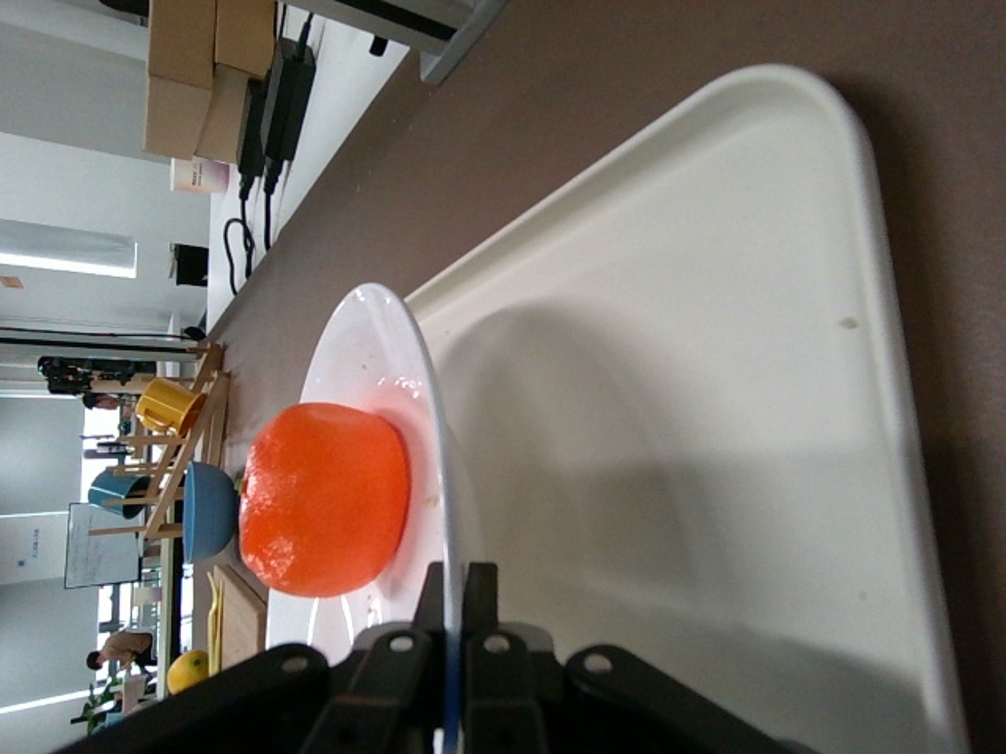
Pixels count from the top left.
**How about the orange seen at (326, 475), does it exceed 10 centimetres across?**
no

